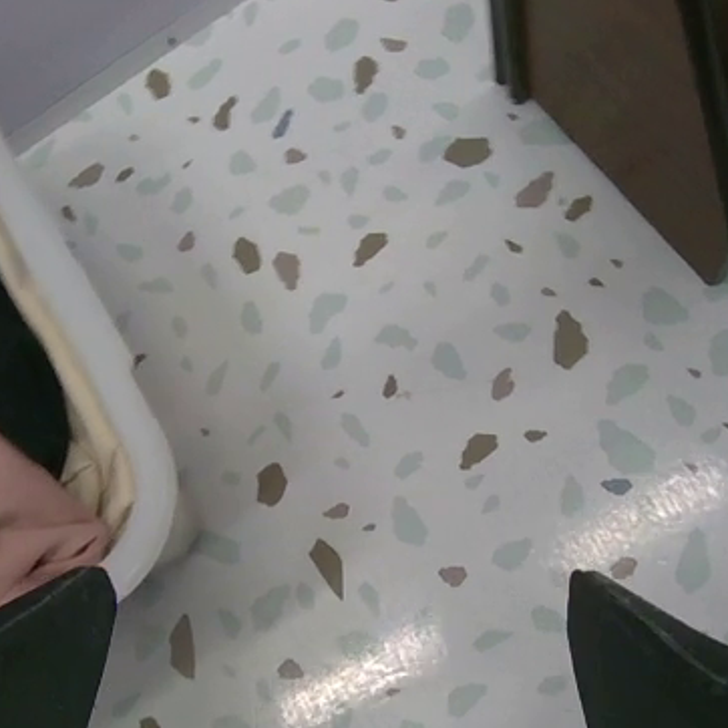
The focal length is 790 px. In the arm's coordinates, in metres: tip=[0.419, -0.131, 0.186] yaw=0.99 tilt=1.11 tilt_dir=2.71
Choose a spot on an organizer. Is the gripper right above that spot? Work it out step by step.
Organizer: at (632, 89)
Spot straight below the gripper: (481, 623)
Error right in the picture ≈ 0.069 m
Error up in the picture ≈ 0.173 m
Picture right, in the arm's axes = (cos(yaw), sin(yaw)) = (cos(0.99), sin(0.99)) = (0.549, 0.836)
Picture up, in the arm's axes = (-sin(yaw), cos(yaw)) = (-0.836, 0.549)
Move = error right × picture right + error up × picture up = 0.069 × (0.549, 0.836) + 0.173 × (-0.836, 0.549) = (-0.107, 0.153) m
Goal = tip + move = (0.419, -0.131) + (-0.107, 0.153) = (0.312, 0.022) m
Distance to move = √((-0.107)² + 0.153²) = 0.187 m
Lined up (within 0.02 m)? 0.187 ≥ 0.02, so no
